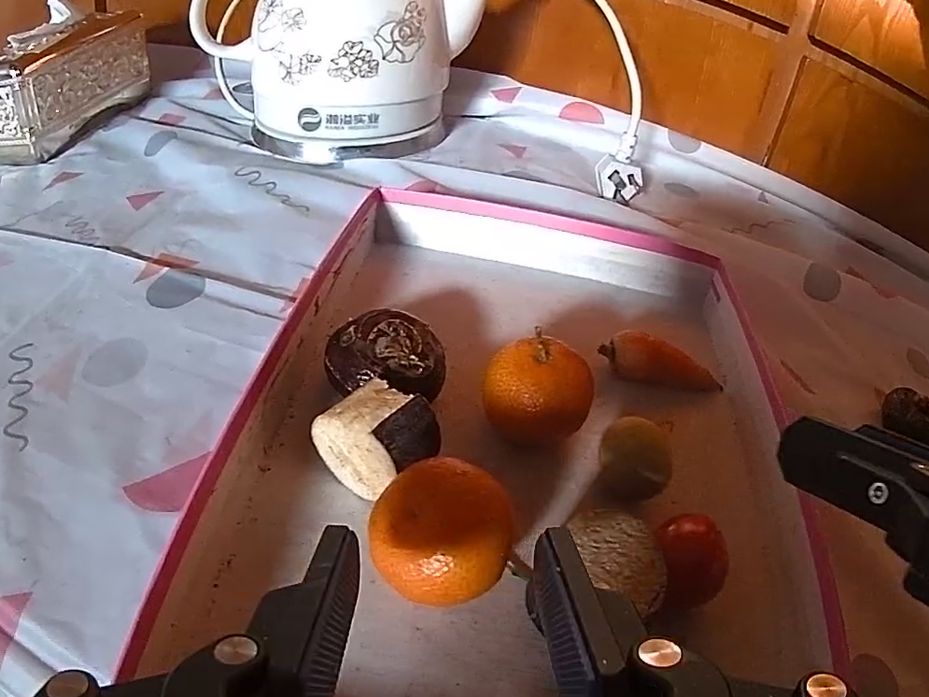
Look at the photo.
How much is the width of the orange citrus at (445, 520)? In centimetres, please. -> Approx. 3.9 cm.
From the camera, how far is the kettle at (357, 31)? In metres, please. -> Approx. 0.317 m.
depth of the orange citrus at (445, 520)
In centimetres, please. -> Approx. 14.5 cm.
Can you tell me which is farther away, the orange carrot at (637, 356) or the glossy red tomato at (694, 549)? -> The orange carrot.
